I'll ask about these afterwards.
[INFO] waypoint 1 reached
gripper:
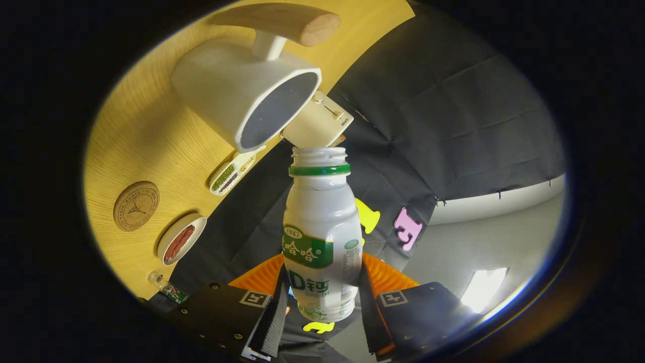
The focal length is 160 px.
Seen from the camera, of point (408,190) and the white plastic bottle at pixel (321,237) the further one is point (408,190).
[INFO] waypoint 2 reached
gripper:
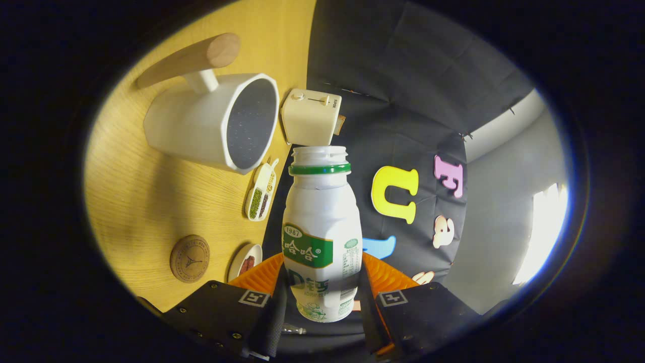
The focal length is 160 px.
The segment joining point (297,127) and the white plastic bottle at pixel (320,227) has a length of five hundred ten millimetres.
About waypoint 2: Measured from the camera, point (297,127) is five hundred seventeen millimetres away.
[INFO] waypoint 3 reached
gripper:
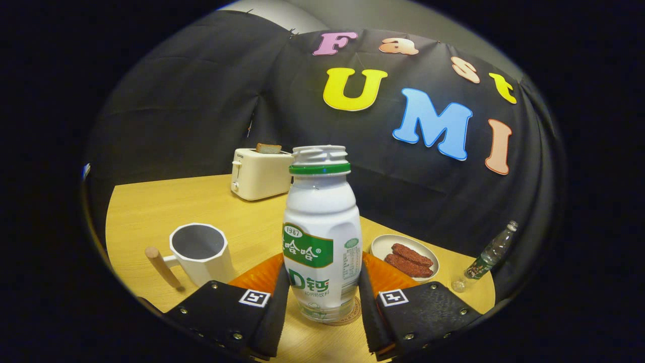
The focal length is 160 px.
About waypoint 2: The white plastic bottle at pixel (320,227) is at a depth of eighty-seven millimetres.
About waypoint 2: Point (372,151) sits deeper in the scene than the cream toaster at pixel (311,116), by five hundred sixteen millimetres.
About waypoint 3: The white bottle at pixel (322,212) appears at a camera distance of eighty-seven millimetres.
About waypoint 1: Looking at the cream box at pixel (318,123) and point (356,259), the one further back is the cream box at pixel (318,123).
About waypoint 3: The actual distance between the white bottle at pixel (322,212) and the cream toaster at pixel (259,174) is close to five hundred twelve millimetres.
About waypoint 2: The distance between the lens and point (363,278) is ninety-nine millimetres.
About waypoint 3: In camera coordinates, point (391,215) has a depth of seven hundred thirty-nine millimetres.
